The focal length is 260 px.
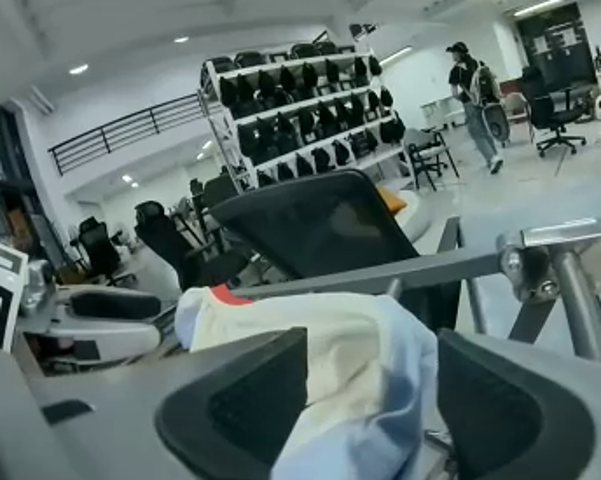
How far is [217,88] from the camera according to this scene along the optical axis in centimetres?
200.3

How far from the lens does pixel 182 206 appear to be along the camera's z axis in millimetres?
3485

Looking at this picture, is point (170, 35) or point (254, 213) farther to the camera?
point (170, 35)

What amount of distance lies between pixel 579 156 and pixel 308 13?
3.82 m

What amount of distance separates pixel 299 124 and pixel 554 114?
10.177 feet

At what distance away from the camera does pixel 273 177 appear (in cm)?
233.8

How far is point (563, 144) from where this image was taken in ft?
7.13

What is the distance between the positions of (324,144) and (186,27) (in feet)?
6.36

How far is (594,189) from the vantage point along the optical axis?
1.427ft

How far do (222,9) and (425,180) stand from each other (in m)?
3.38

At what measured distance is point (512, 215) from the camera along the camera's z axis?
551 mm

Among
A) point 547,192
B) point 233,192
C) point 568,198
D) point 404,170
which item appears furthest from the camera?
point 404,170

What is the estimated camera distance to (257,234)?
2.337 ft

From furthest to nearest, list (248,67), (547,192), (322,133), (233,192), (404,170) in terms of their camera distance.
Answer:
(404,170) → (233,192) → (322,133) → (248,67) → (547,192)

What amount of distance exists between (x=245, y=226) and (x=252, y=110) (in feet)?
6.13

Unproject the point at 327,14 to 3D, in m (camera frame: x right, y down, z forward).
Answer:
(0.209, -3.045, 2.810)

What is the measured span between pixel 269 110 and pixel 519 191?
2509 mm

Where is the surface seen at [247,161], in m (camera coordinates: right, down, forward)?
(-0.470, -0.656, 2.213)

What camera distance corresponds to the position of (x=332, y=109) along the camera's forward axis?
8.382 ft

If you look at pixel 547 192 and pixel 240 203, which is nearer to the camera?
pixel 240 203

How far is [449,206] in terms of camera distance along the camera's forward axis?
236.1cm

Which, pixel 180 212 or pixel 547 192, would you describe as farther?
pixel 180 212

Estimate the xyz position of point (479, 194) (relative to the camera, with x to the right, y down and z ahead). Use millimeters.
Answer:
(1833, -435, 2262)
